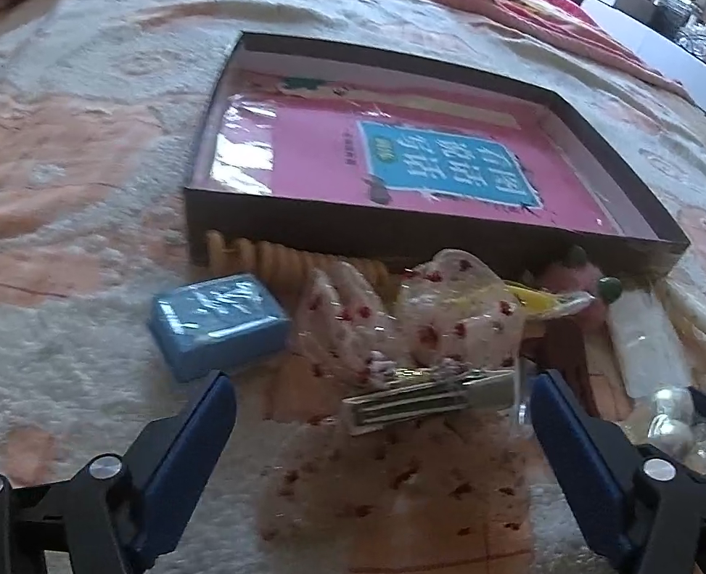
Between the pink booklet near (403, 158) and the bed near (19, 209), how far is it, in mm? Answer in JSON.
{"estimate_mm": 235}

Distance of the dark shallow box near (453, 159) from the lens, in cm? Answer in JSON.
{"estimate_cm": 29.6}

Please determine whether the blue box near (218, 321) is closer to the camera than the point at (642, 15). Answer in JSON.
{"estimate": true}

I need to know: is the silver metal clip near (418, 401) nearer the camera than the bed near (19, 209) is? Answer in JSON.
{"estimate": true}

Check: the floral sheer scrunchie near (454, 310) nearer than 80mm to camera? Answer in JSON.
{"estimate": false}

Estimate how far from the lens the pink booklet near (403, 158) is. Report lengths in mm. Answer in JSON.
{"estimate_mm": 281}

